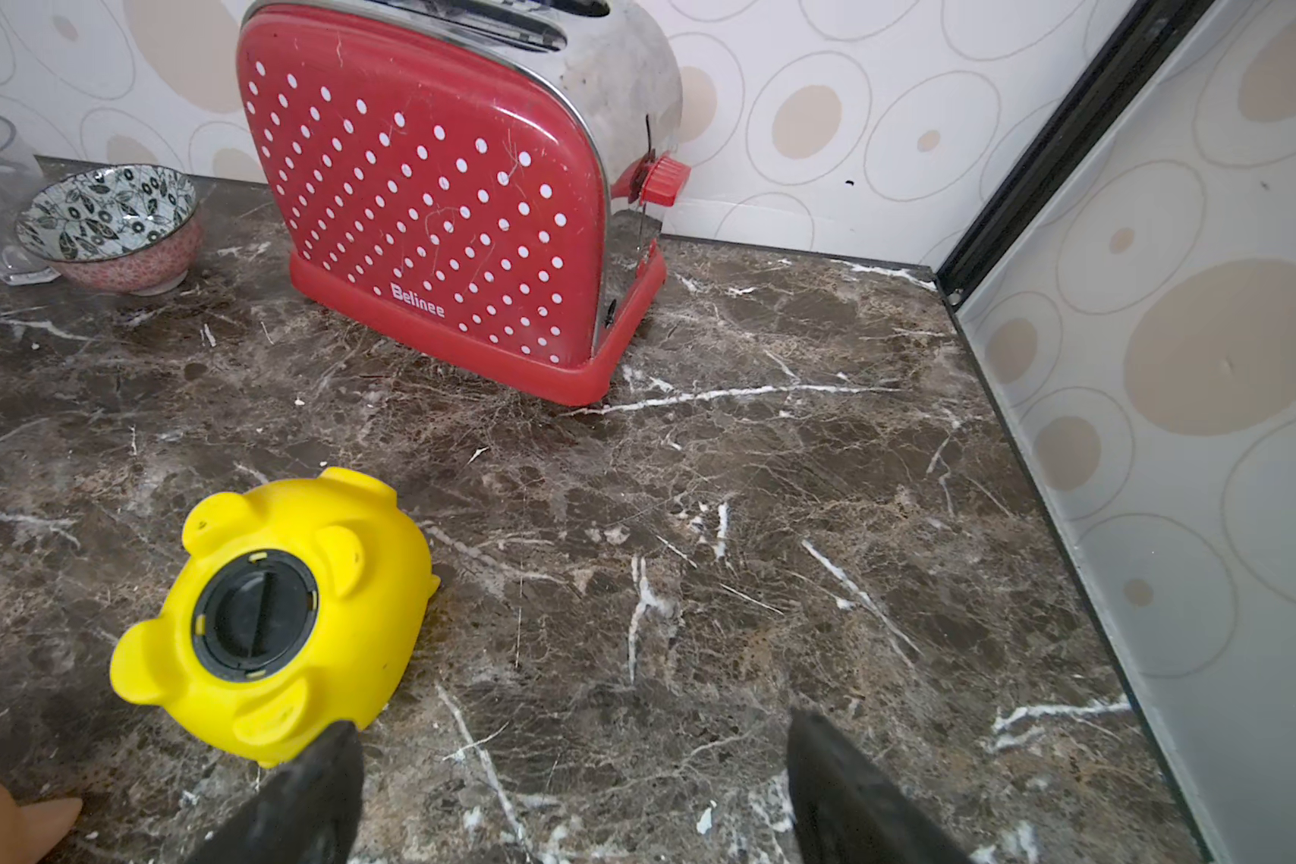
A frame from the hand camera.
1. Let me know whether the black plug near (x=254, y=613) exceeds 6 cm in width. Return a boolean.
False
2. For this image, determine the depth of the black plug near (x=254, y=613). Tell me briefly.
Seen from the camera, the black plug near (x=254, y=613) lies at a depth of 20.2 cm.
